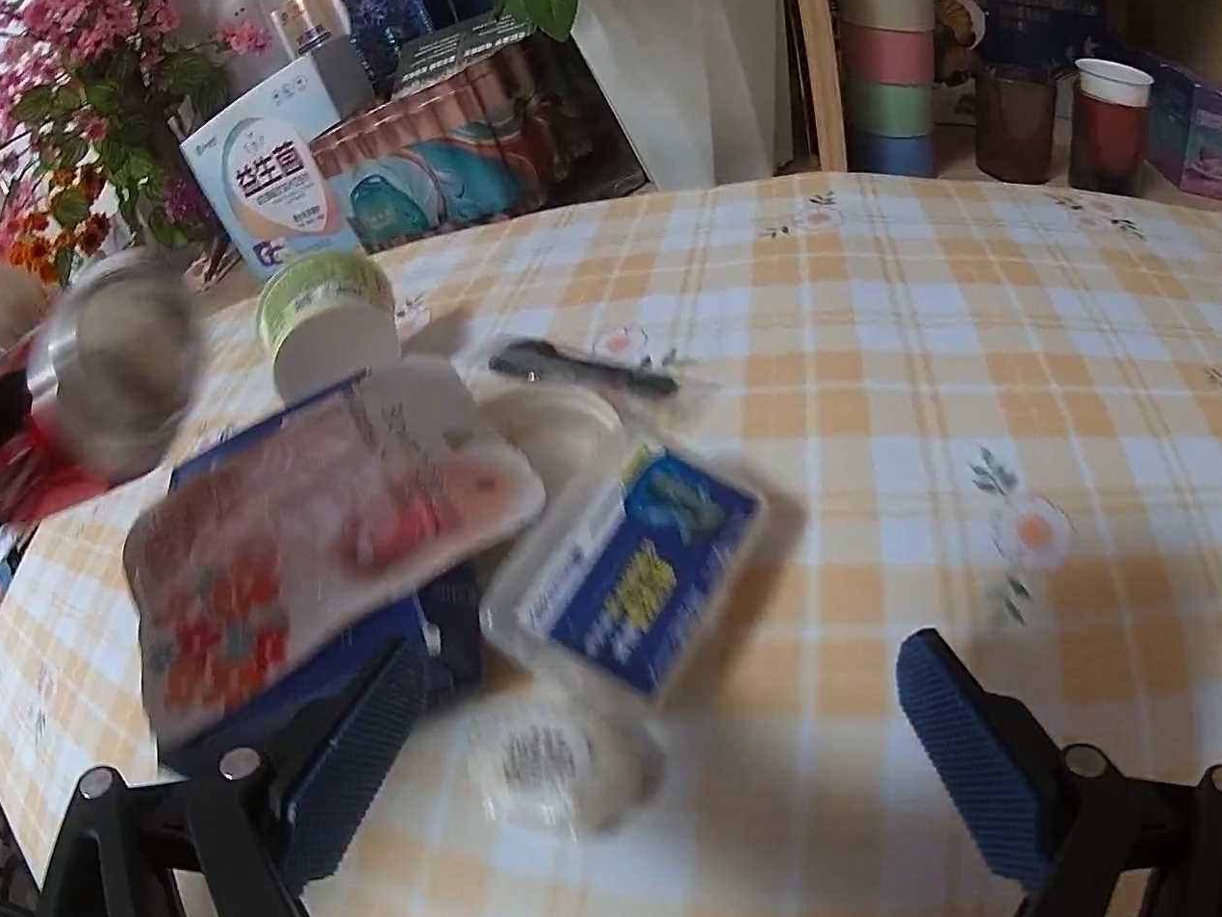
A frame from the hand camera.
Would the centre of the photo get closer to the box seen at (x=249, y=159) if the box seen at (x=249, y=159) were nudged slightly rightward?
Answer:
yes
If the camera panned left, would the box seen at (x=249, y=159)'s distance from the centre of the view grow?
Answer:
no
